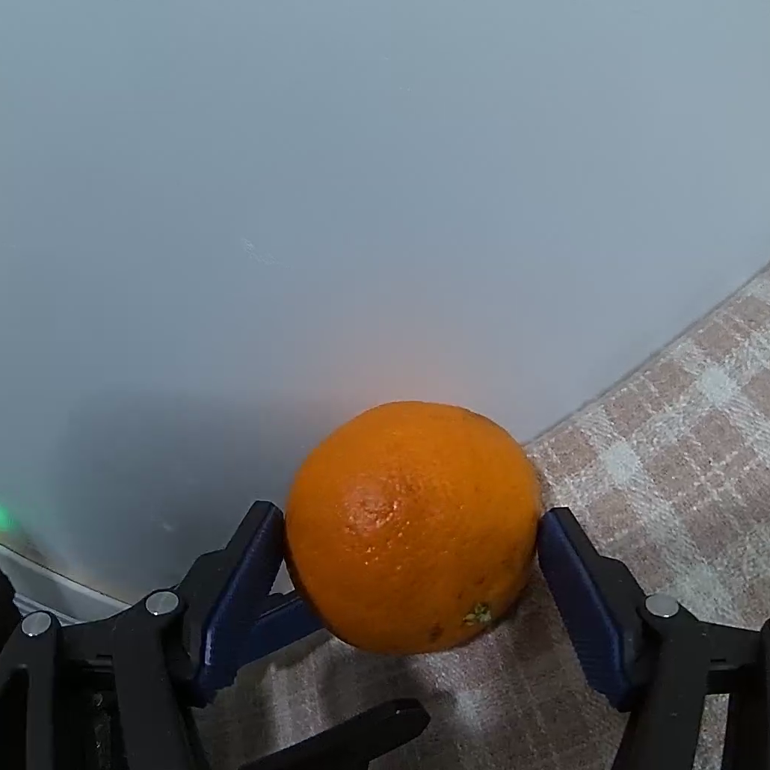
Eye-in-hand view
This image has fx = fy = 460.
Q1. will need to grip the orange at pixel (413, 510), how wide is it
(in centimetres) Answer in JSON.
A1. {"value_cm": 6.0}

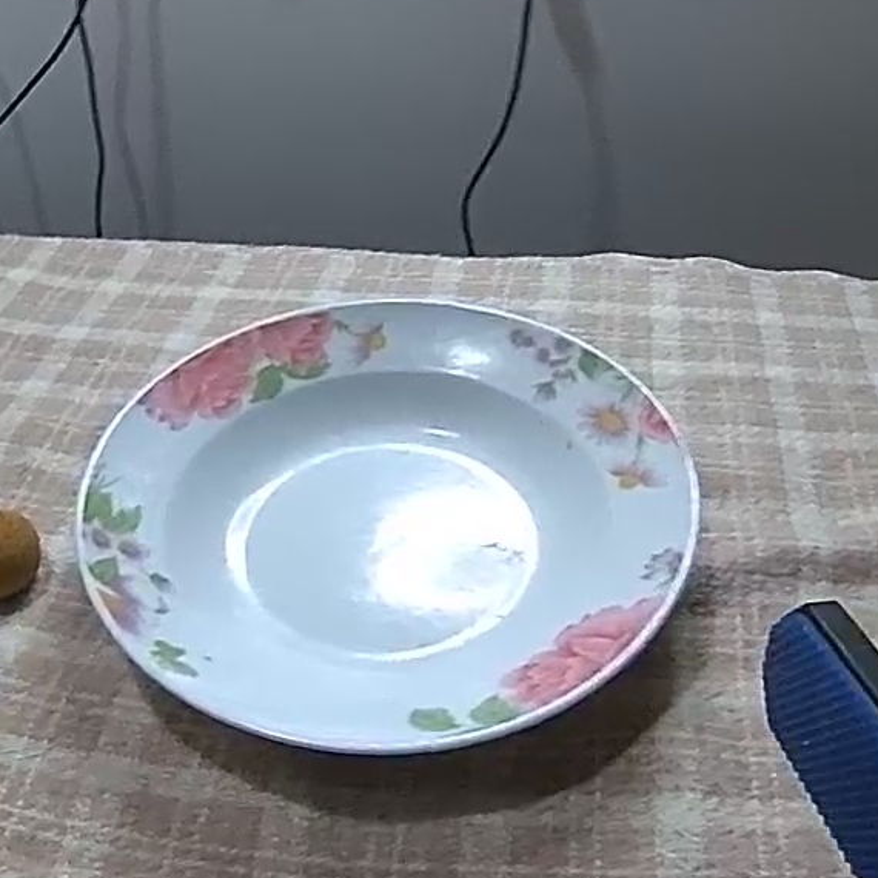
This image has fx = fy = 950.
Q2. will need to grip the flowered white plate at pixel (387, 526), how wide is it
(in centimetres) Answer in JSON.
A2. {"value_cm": 17.3}

